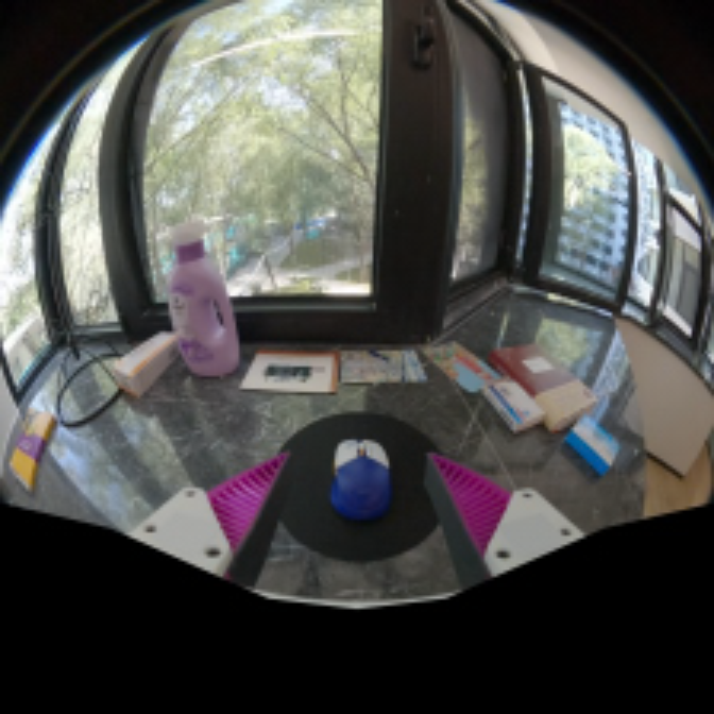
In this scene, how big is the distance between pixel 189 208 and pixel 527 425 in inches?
29.03

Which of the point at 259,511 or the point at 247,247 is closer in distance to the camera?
the point at 259,511

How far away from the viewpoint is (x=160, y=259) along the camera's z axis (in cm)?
48.7

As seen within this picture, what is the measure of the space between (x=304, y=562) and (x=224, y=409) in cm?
26.4

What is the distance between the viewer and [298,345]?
549 millimetres

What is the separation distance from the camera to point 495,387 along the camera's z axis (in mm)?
429

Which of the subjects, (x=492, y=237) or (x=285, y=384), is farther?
(x=492, y=237)

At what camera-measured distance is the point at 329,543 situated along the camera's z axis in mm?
236

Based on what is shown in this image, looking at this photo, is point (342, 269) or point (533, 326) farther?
point (533, 326)

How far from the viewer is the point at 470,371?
50.0cm

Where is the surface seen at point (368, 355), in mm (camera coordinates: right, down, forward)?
(20, -1, 534)

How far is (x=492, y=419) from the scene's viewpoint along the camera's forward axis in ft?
1.290

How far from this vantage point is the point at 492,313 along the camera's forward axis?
742 mm

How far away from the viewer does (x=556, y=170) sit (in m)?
0.671

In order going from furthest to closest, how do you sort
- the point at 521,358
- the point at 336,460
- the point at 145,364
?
the point at 521,358, the point at 145,364, the point at 336,460

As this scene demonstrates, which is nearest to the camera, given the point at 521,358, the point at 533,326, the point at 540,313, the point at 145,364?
the point at 145,364

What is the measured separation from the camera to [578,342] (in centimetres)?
63.2

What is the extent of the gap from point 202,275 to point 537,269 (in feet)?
3.716

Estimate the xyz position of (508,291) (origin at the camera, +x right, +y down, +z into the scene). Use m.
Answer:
(0.583, -0.249, 0.945)

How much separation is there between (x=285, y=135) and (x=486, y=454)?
62.3cm

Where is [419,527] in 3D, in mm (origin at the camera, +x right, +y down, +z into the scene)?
(66, 183, 252)

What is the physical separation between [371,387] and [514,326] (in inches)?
19.17

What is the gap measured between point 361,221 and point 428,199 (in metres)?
0.138
